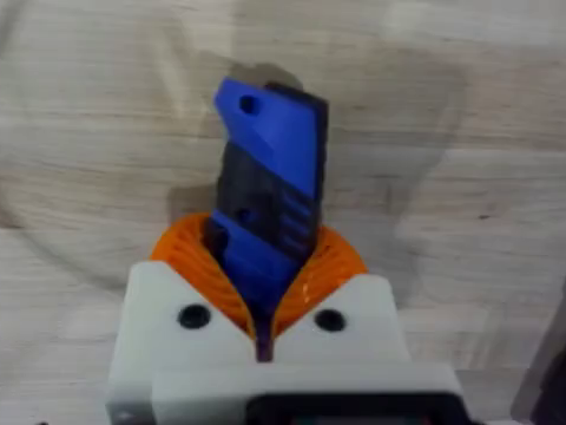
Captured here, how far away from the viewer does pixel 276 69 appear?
18.1 centimetres

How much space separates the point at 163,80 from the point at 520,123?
0.546 ft

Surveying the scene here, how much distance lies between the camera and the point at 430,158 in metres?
0.211

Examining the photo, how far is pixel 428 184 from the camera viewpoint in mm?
217

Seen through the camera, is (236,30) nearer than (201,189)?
Yes

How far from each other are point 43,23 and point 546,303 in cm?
29.4

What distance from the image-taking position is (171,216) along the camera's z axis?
0.652 ft

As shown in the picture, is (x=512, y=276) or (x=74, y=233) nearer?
(x=74, y=233)

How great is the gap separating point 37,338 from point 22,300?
0.023 metres

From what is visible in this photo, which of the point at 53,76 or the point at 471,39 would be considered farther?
the point at 471,39

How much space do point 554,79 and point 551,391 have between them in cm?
19.3

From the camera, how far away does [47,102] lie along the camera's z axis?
169 mm

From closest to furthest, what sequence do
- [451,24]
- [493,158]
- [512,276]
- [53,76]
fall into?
[53,76]
[451,24]
[493,158]
[512,276]

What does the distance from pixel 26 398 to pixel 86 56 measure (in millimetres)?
185

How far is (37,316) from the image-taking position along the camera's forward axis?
8.17 inches

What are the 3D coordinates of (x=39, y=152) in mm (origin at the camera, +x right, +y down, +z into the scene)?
(-104, -25, 176)

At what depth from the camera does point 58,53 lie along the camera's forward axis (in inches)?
6.40

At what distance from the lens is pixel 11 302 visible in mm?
202

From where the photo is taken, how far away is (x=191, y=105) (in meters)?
0.180

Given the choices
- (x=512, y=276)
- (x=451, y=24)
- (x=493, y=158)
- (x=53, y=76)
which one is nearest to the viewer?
(x=53, y=76)

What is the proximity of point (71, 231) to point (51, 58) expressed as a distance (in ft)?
0.250

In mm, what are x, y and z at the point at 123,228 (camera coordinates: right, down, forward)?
(-75, 7, 197)

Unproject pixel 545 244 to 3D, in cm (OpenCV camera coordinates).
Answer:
(14.2, 1.8, 24.5)
